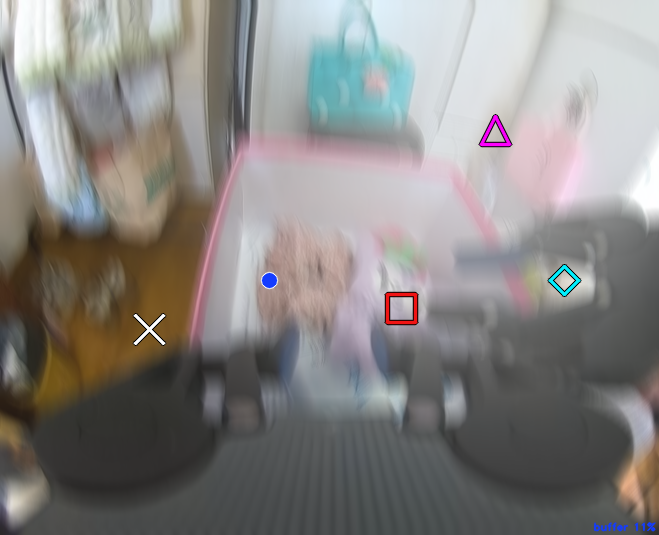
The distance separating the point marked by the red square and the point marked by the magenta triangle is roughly 49 inches.
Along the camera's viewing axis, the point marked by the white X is 34 inches out.
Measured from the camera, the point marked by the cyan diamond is 12 inches away.
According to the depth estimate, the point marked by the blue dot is 10 inches from the camera.
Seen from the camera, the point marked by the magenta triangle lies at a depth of 44 inches.
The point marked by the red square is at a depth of 9 inches.
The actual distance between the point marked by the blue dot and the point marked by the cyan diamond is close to 13 inches.
